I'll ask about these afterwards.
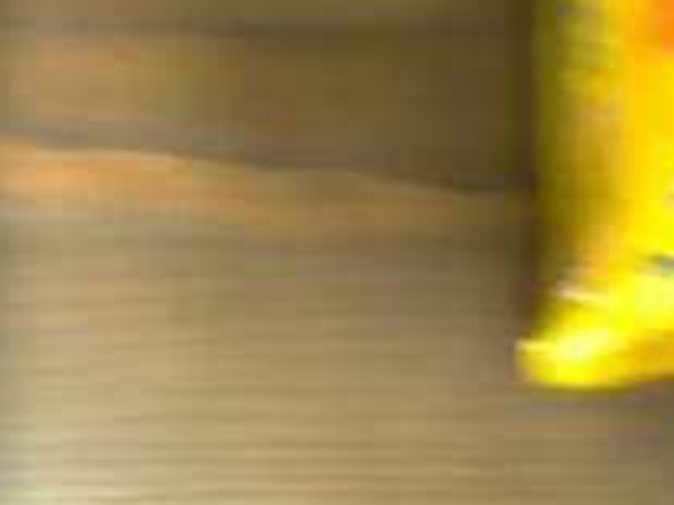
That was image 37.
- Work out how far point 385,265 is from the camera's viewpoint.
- The depth of point 385,265 is 0.248 metres.
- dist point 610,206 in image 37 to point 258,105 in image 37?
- Going straight from point 610,206 in image 37 to point 258,105 in image 37 covers 0.081 metres.
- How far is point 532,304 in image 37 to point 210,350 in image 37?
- Point 210,350 in image 37 lies at a distance from point 532,304 in image 37 of about 0.077 metres.
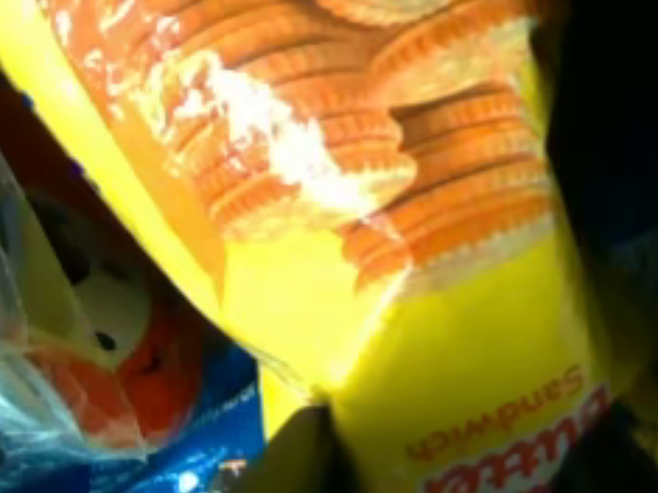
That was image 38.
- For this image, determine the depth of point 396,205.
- Measured from the camera, point 396,205 is 0.074 metres away.
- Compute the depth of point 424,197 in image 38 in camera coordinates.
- The range from the camera to point 424,197 in image 38 is 0.074 metres.
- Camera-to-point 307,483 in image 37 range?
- The z-distance from the camera to point 307,483 in image 37 is 0.239 metres.
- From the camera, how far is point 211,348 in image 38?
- The range from the camera to point 211,348 in image 38 is 0.115 metres.
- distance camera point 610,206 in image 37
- Measured from the camera, point 610,206 in image 37 is 0.236 metres away.
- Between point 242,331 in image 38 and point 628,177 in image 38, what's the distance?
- Point 242,331 in image 38 and point 628,177 in image 38 sit about 0.045 metres from each other.
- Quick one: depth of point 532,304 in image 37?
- Looking through the camera, point 532,304 in image 37 is about 0.256 metres away.
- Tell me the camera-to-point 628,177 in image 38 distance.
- The distance between the lens and point 628,177 in image 38 is 0.096 metres.
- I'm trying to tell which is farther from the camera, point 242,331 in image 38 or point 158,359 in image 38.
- Between point 242,331 in image 38 and point 158,359 in image 38, the more distant from the lens is point 158,359 in image 38.
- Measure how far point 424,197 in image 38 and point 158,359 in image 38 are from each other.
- The segment joining point 424,197 in image 38 and point 158,359 in image 38 has a length of 0.047 metres.
